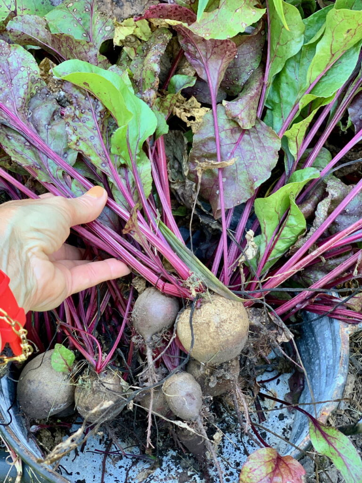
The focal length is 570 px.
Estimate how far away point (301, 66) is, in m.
0.548
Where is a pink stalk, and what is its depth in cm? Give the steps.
Position in the image: (219, 176)
Endpoints: (204, 62), (227, 282)
Span in the image = sqrt((227 - 204)^2 + (282 - 62)^2) = 221 px
True span ≈ 20.4 cm
Depth = focal length * true span / span in the image = 570 * 20.4 / 221 = 52.6 cm
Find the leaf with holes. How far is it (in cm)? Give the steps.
Position in the image: (149, 64)
Endpoints: (143, 100), (157, 28)
Span in the image = sqrt((157 - 143)^2 + (100 - 28)^2) = 73 px
True span ≈ 6.7 cm
Depth = focal length * true span / span in the image = 570 * 6.7 / 73 = 52.3 cm
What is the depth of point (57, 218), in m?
0.488
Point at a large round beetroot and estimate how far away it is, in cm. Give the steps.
Position in the image: (215, 329)
Endpoints: (183, 346), (246, 313)
Span in the image = sqrt((246 - 183)^2 + (346 - 313)^2) = 71 px
True span ≈ 6.2 cm
Depth = focal length * true span / span in the image = 570 * 6.2 / 71 = 49.8 cm
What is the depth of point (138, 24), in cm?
53.1
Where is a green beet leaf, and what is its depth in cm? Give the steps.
Position in the image: (275, 215)
Endpoints: (261, 272), (300, 169)
Span in the image = sqrt((300 - 261)^2 + (272 - 169)^2) = 110 px
True span ≈ 10.1 cm
Depth = focal length * true span / span in the image = 570 * 10.1 / 110 = 52.3 cm
